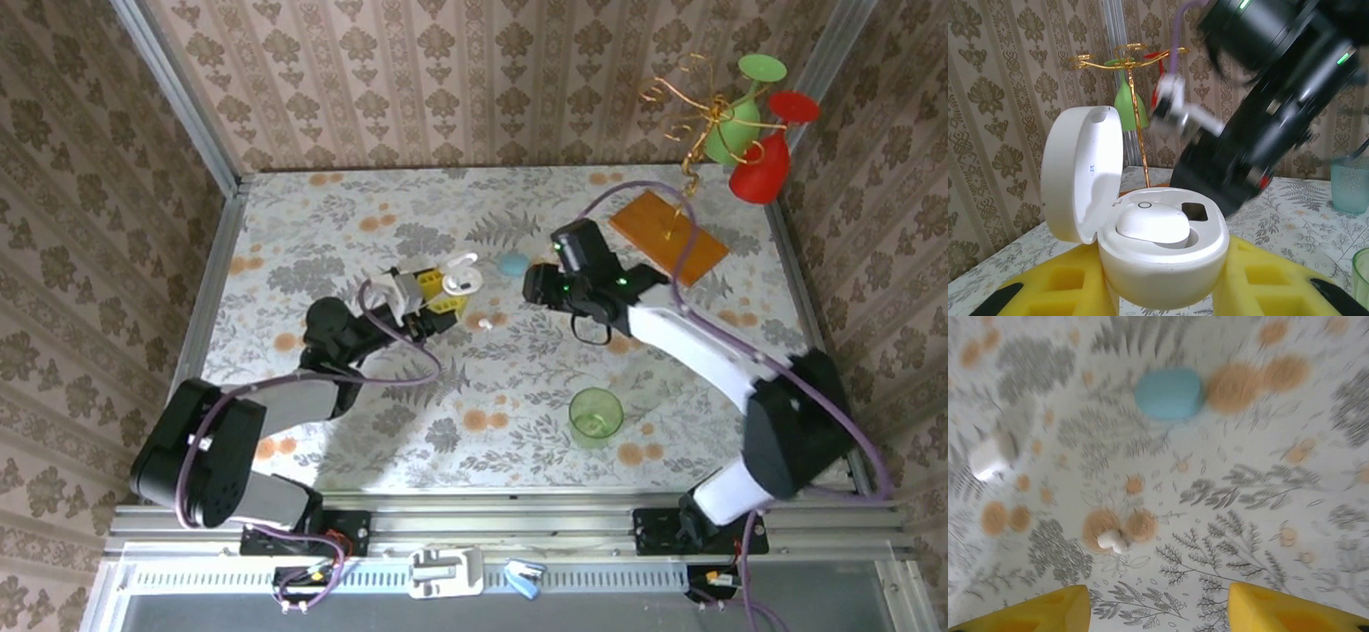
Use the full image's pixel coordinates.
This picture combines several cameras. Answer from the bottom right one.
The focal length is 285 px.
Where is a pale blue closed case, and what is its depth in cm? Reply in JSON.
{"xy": [1169, 394], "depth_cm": 23.3}
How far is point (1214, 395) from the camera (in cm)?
24.5
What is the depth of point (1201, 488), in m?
0.239
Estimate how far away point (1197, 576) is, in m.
0.229
